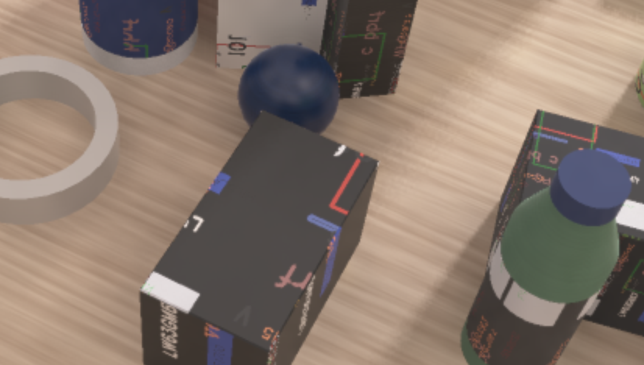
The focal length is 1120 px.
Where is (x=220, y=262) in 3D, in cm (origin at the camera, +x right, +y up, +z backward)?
(-4.6, -3.6, -50.1)

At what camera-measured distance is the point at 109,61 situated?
653 millimetres

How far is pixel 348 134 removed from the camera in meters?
0.649

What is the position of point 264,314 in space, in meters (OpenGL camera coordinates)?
(-0.025, -0.058, -0.488)

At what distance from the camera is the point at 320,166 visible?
1.770 ft

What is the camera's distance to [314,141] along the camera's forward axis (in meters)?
0.548

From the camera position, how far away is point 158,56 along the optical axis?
2.131 ft

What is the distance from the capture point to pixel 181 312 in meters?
0.487

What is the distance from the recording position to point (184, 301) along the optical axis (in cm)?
48.8

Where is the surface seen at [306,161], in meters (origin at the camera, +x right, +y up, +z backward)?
(-0.008, 0.010, -0.540)

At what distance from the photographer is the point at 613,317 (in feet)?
1.910

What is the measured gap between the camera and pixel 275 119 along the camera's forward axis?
0.554 metres
